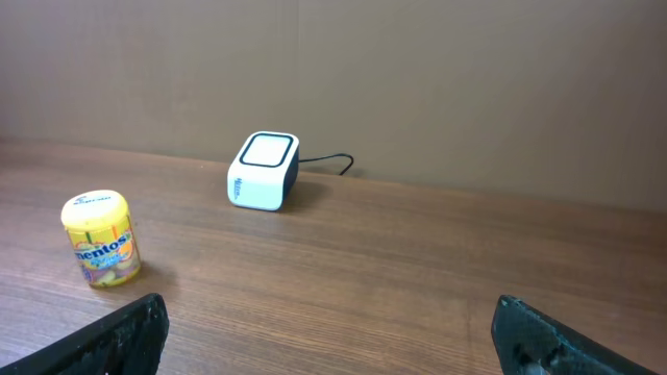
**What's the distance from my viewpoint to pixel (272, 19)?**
Estimated at 57.8 centimetres.

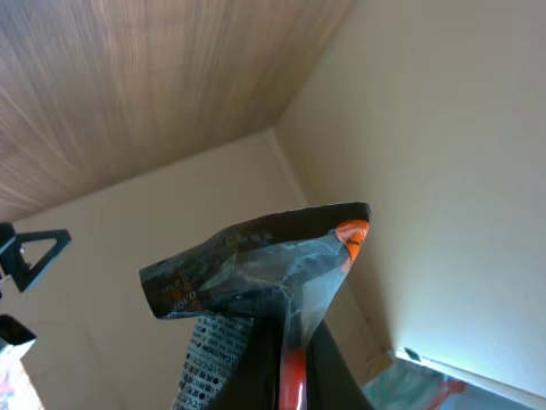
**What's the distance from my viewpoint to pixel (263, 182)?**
Estimated at 105.1 centimetres.

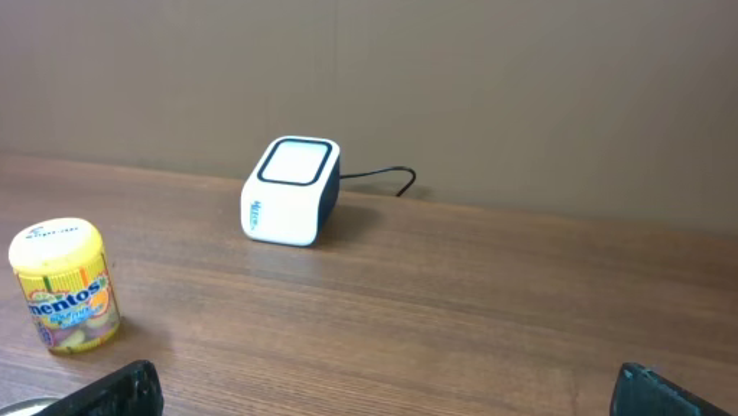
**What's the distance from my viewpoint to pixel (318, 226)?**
Estimated at 51.9 centimetres.

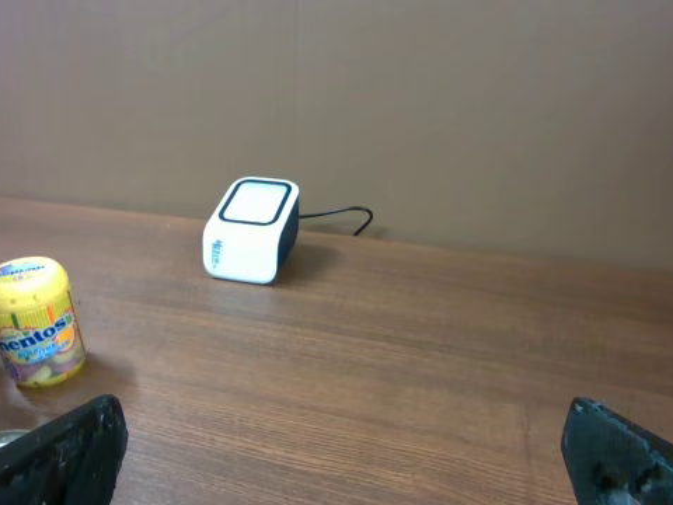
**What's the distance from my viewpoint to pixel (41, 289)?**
Estimated at 33.3 centimetres.

